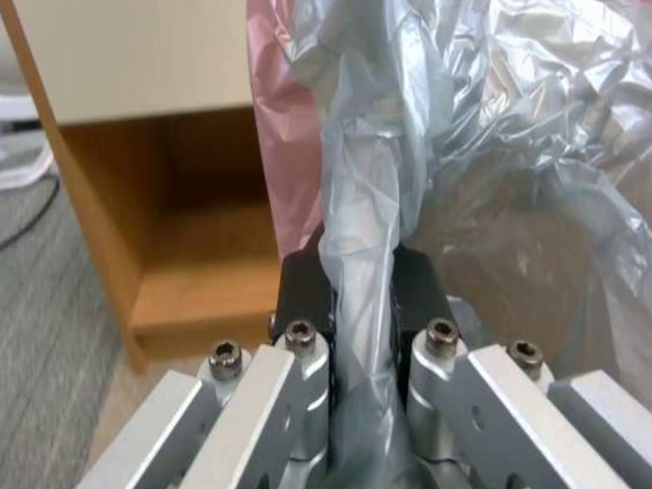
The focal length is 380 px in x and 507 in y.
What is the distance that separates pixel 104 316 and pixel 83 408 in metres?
0.126

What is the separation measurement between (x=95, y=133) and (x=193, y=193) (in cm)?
24.1

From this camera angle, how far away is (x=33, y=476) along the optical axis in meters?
0.421

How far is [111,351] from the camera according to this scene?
530 mm

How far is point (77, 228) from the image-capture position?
0.709m

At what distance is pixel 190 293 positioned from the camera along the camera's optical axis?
0.500 m

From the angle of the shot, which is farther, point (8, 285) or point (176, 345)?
point (8, 285)

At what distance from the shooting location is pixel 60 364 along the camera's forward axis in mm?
516

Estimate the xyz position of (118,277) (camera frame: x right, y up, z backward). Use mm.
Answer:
(-249, -30, -444)

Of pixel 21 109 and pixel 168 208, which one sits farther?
pixel 21 109

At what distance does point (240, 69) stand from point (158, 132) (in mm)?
336

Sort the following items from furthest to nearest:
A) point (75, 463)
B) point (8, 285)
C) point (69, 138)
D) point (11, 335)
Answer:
1. point (8, 285)
2. point (11, 335)
3. point (75, 463)
4. point (69, 138)

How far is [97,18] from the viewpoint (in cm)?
30.1

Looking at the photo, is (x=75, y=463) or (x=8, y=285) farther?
(x=8, y=285)

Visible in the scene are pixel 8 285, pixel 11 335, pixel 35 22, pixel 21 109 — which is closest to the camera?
pixel 35 22

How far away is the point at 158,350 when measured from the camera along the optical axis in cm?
50.1

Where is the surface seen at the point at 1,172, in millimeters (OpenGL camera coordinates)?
(-725, 121, -811)

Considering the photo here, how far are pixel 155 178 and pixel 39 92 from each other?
10.35 inches

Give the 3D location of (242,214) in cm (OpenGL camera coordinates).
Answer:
(-13.5, 3.6, -60.6)

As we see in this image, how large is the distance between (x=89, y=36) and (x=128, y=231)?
0.216 meters

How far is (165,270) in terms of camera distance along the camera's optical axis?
527mm

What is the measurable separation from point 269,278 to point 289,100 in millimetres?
405

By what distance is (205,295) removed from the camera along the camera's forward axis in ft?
1.633
